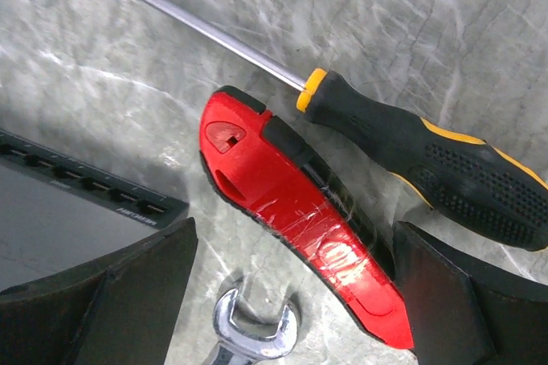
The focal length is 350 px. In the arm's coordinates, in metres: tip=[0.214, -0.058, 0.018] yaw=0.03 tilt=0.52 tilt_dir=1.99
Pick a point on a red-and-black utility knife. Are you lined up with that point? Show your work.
Red-and-black utility knife: at (270, 175)
Spot straight below the gripper: (294, 227)
Gap right in the picture ≈ -0.005 m
Gap up in the picture ≈ 0.028 m
Picture right, in the arm's axes = (cos(yaw), sin(yaw)) = (cos(0.03), sin(0.03)) = (1.000, 0.030)
Picture up, in the arm's axes = (-sin(yaw), cos(yaw)) = (-0.030, 1.000)
Move = gap right * picture right + gap up * picture up = -0.005 * (1.000, 0.030) + 0.028 * (-0.030, 1.000) = (-0.006, 0.028) m
Target = tip + move = (0.214, -0.058) + (-0.006, 0.028) = (0.208, -0.030) m
Distance to move = sqrt((-0.006)^2 + 0.028^2) = 0.029 m
Lined up (within 0.02 m)? 0.029 >= 0.02, so no
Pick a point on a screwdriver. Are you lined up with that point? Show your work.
Screwdriver: at (471, 182)
Spot straight below the gripper: (294, 227)
Gap right in the picture ≈ 0.063 m
Gap up in the picture ≈ 0.032 m
Picture right, in the arm's axes = (cos(yaw), sin(yaw)) = (cos(0.03), sin(0.03)) = (1.000, 0.030)
Picture up, in the arm's axes = (-sin(yaw), cos(yaw)) = (-0.030, 1.000)
Move = gap right * picture right + gap up * picture up = 0.063 * (1.000, 0.030) + 0.032 * (-0.030, 1.000) = (0.062, 0.034) m
Target = tip + move = (0.214, -0.058) + (0.062, 0.034) = (0.276, -0.024) m
Distance to move = sqrt(0.062^2 + 0.034^2) = 0.071 m
Lined up (within 0.02 m)? 0.071 >= 0.02, so no
